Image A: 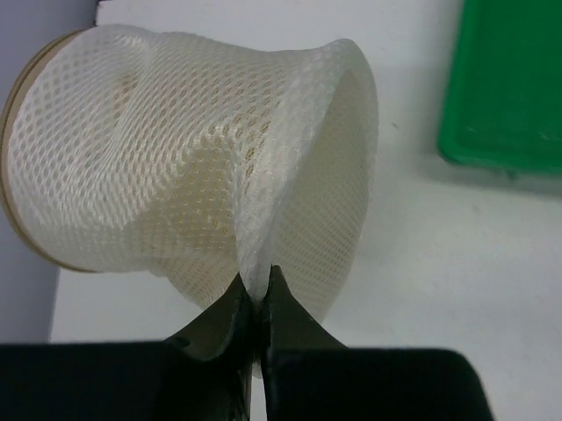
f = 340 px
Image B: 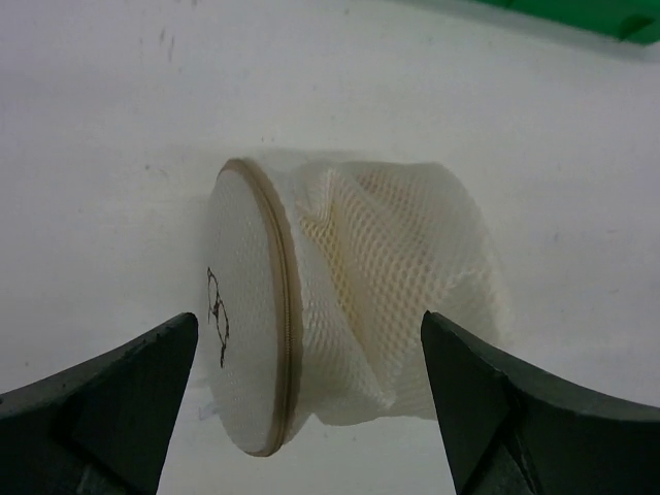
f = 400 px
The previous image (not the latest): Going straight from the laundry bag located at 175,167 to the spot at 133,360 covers 0.100 m.
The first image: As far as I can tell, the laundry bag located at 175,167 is 0.124 m from the camera.
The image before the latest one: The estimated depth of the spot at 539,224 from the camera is 0.276 m.
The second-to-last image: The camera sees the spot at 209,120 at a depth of 0.123 m.
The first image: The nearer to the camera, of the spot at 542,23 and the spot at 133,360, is the spot at 133,360.
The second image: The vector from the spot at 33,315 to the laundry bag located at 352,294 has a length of 0.235 m.
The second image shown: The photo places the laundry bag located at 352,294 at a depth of 0.191 m.
